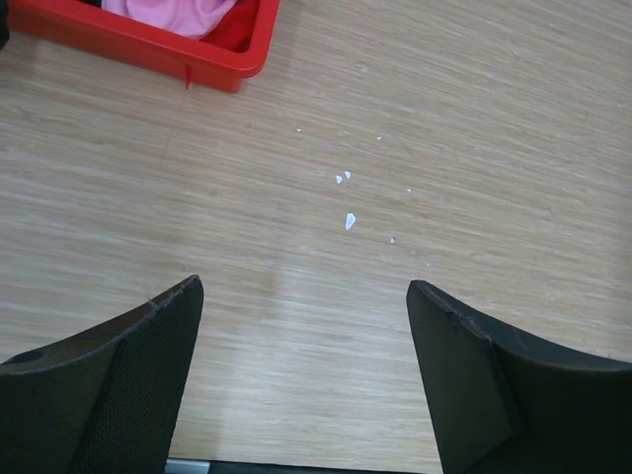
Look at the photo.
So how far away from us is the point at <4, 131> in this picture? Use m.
approx. 0.304 m

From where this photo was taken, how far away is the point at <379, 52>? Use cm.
approx. 39.4 cm

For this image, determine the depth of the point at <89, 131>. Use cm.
approx. 31.9 cm

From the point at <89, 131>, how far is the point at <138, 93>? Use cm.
approx. 5.2 cm

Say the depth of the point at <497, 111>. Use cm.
approx. 42.3 cm

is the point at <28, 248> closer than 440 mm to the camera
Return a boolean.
true

